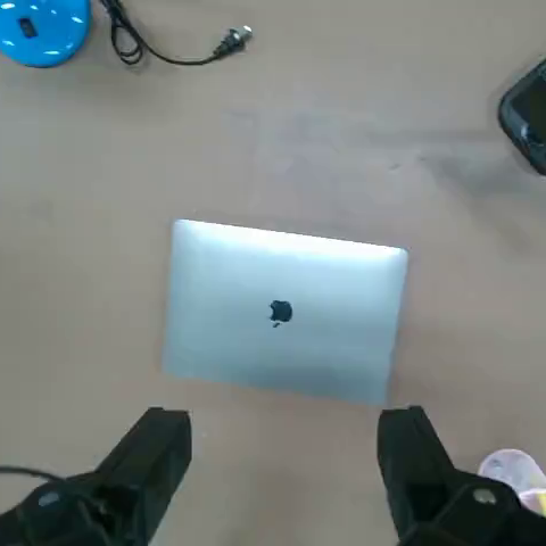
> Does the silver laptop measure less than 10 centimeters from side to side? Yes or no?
no
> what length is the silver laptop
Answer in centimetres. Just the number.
30.7
